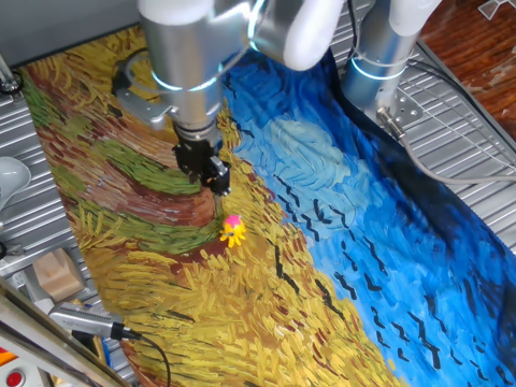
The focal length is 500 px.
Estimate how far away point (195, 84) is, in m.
0.690
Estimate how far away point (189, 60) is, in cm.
65.3
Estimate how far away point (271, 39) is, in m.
0.659
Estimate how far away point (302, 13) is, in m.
0.631
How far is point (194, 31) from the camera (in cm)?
61.9
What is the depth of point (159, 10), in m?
0.589
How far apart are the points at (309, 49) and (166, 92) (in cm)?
21.6
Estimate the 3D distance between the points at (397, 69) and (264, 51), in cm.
48.5
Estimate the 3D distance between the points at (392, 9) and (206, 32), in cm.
43.6
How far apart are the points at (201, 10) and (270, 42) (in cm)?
10.7
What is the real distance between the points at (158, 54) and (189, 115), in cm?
11.4
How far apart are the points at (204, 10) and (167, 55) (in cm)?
7.9
